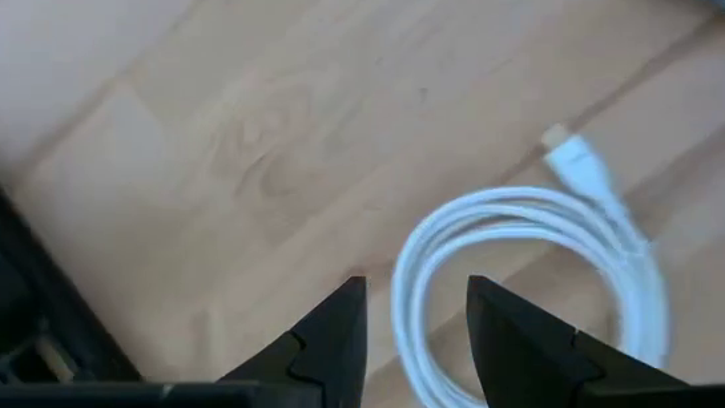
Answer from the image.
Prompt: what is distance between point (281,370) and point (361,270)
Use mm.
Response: Approximately 201 millimeters.

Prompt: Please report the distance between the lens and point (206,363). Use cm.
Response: Approximately 29.0 centimeters.

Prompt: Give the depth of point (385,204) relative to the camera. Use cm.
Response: Approximately 25.5 centimeters.

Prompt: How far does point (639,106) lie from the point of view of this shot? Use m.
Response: Approximately 0.221 meters.

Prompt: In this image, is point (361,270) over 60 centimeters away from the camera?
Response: No.

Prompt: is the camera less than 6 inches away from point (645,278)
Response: No.

